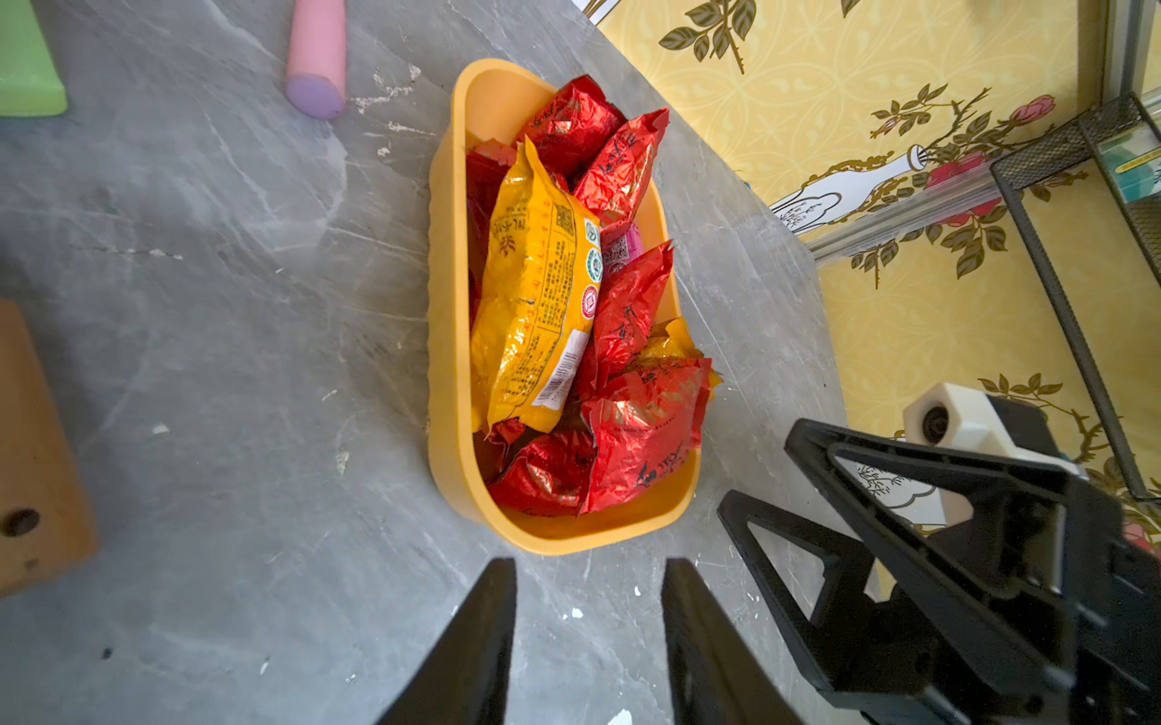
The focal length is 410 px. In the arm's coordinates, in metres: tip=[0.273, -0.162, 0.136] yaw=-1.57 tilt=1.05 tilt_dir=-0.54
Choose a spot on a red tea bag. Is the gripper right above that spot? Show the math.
Red tea bag: pixel (614, 182)
Going straight down, the gripper lands at: (391, 552)
Error right in the image ≈ 0.067 m
Error up in the image ≈ 0.185 m
Image right, in the arm's axes = (cos(yaw), sin(yaw)) = (cos(-1.57), sin(-1.57)) = (0.001, -1.000)
Image up, in the arm's axes = (-sin(yaw), cos(yaw)) = (1.000, 0.001)
Move = error right × image right + error up × image up = 0.067 × (0.001, -1.000) + 0.185 × (1.000, 0.001) = (0.185, -0.067) m
Target = tip + move = (0.273, -0.162) + (0.185, -0.067) = (0.458, -0.229) m
Distance to move = √(0.185² + (-0.067)²) = 0.197 m
Lined up (within 0.02 m)? 0.197 ≥ 0.02, so no
